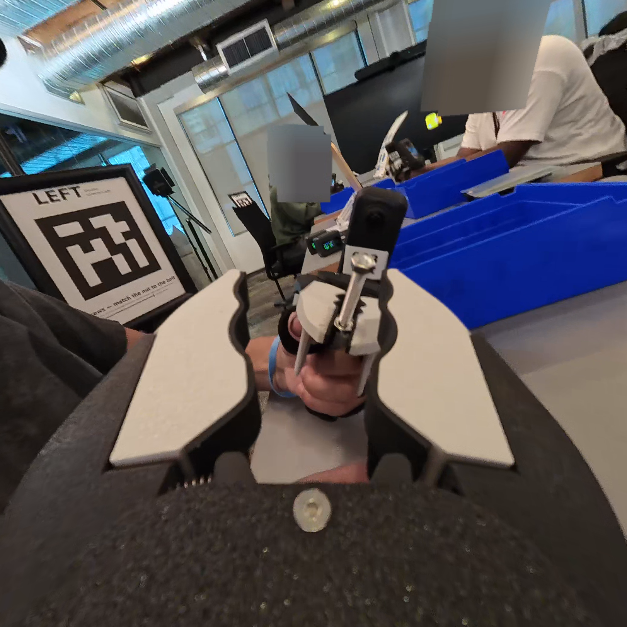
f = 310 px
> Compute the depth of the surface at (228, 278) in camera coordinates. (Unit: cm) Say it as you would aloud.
Twelve centimetres.
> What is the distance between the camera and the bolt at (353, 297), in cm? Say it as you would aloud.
Fifteen centimetres.
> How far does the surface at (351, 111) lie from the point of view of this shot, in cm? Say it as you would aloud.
Three hundred forty-five centimetres.
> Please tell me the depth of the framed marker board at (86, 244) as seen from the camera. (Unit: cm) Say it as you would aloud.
Fifty-six centimetres.
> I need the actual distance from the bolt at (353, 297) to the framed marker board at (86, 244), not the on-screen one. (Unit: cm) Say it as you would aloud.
Sixty centimetres.
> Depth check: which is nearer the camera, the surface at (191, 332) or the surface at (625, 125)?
The surface at (191, 332).
